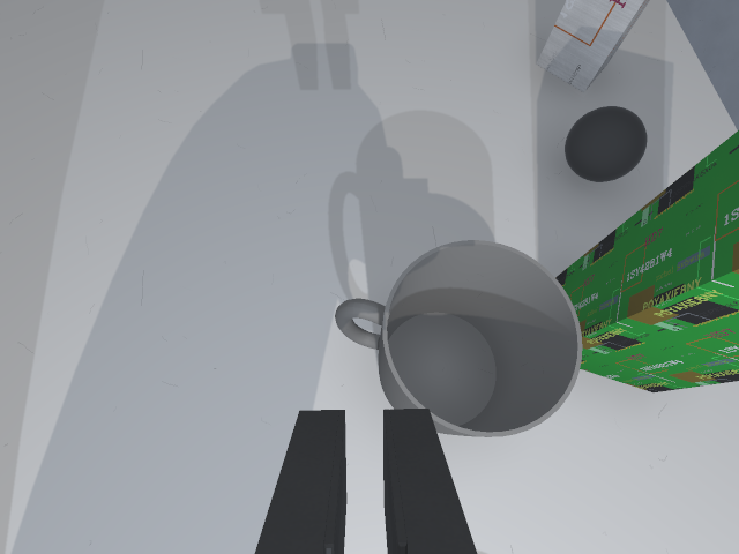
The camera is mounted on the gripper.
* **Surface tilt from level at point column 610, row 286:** 90 degrees
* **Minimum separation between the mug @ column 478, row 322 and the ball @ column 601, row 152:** 0.14 m
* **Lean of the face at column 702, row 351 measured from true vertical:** 0 degrees
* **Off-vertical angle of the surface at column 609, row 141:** 52 degrees
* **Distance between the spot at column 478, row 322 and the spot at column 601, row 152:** 0.15 m
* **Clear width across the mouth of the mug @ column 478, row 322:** 0.09 m
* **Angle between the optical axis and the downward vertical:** 20 degrees
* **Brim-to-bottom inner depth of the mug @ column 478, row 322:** 0.12 m
